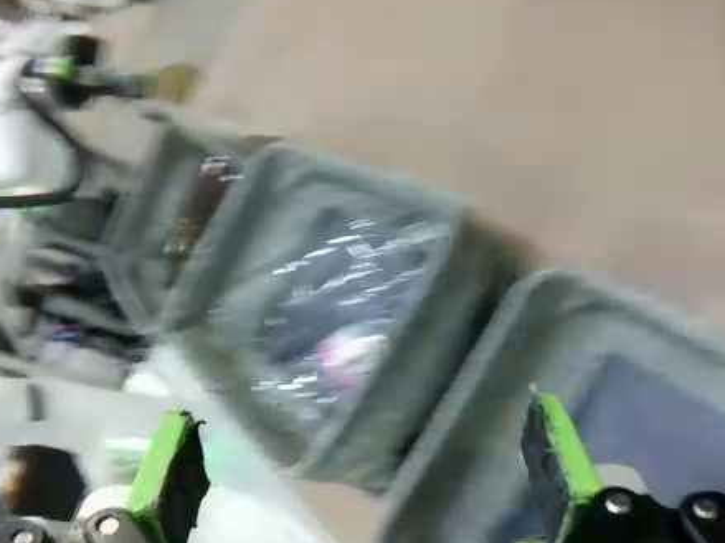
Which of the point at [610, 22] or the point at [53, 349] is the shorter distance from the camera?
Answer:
point at [610, 22]
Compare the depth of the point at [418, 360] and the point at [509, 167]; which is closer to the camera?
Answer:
point at [418, 360]
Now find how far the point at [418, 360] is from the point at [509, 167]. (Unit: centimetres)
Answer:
19.0
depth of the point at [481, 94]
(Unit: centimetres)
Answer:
52.7
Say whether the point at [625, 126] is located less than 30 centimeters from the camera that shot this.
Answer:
No.
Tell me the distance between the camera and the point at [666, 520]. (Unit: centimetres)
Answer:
9.5
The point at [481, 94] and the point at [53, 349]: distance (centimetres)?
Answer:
205.5
